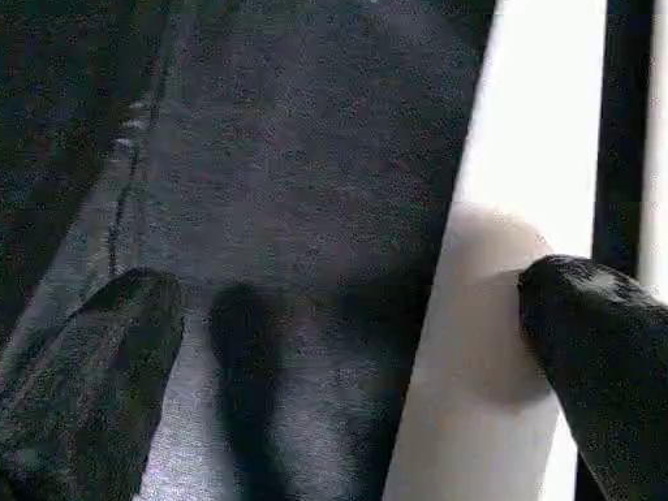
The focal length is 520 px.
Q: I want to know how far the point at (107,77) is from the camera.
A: The depth is 6.5in.
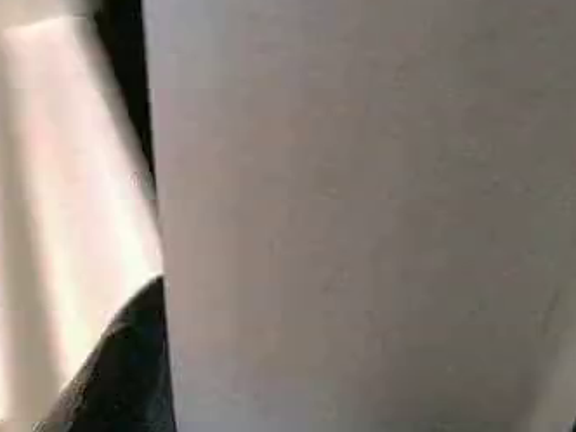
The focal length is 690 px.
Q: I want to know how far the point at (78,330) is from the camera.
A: The depth is 7.9in.
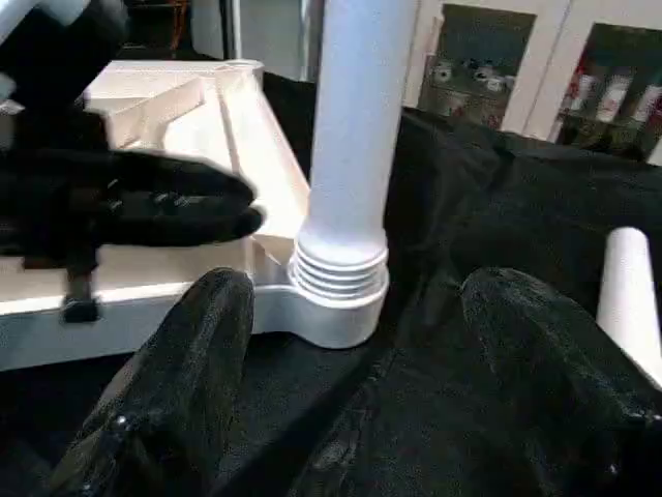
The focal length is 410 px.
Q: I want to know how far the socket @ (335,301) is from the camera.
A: The depth is 8.6in.
